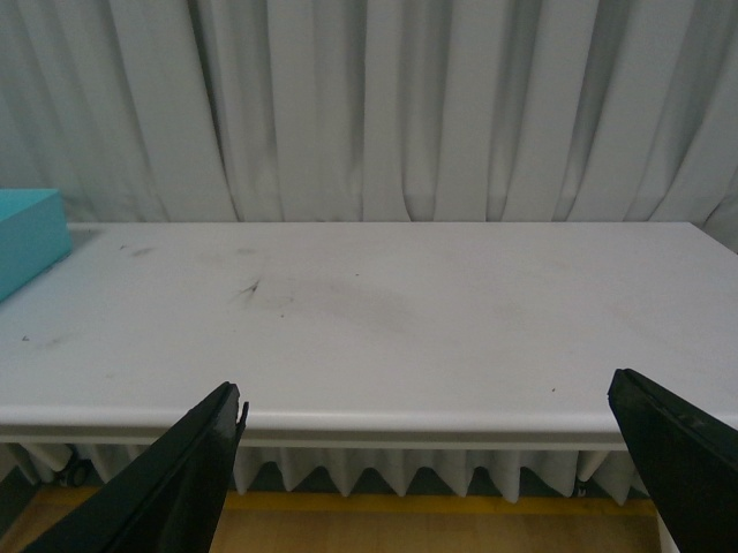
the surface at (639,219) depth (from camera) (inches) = 30.1
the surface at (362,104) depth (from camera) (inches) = 26.6
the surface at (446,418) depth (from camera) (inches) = 17.0
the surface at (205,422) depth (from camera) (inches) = 3.4
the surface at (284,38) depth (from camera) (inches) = 24.0
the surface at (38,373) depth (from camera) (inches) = 19.5
